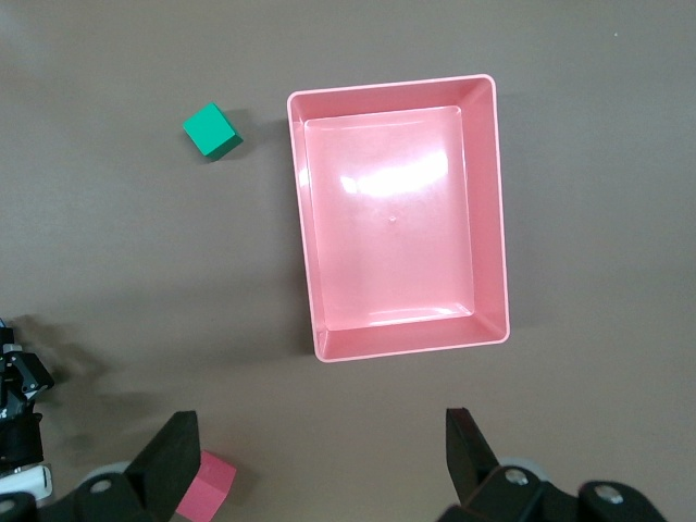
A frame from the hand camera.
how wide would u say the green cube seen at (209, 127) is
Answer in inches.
2.0 inches
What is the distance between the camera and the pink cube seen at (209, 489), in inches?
22.5 inches
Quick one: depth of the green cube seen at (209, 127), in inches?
20.6 inches
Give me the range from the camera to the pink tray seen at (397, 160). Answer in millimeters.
582 millimeters
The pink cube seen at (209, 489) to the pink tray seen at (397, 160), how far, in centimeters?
52.1 centimeters
